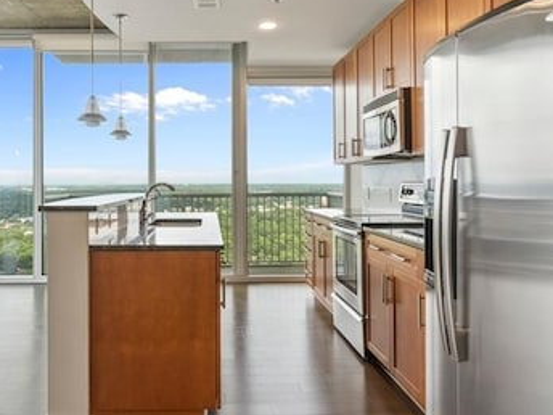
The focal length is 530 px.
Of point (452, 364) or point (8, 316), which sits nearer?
point (452, 364)

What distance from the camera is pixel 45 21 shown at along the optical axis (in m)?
5.48

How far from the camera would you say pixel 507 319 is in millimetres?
1724

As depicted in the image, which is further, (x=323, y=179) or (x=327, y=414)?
(x=323, y=179)

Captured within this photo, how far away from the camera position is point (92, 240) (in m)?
2.59

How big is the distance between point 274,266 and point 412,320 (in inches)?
148

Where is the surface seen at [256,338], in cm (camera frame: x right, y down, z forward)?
(-17, 98, 413)

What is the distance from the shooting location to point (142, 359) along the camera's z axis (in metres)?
2.61

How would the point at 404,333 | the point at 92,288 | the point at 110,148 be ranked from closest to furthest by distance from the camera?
1. the point at 92,288
2. the point at 404,333
3. the point at 110,148

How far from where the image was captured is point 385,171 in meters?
5.47

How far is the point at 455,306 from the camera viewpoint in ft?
6.34

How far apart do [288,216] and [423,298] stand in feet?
13.2

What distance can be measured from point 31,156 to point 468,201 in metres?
5.21

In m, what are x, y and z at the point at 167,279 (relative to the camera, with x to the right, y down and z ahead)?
(-0.54, 0.35, 2.62)

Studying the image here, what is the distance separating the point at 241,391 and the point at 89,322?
3.43 ft

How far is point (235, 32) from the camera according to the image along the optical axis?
486cm

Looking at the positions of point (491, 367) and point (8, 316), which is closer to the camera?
point (491, 367)

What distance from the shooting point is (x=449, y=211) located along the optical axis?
1.90 meters

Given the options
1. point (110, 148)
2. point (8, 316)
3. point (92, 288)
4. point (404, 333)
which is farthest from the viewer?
point (110, 148)

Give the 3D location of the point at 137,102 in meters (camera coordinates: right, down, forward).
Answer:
(-1.58, -1.19, 5.80)

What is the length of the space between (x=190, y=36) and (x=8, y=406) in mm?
3566

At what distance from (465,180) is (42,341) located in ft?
10.9

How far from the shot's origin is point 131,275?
259cm
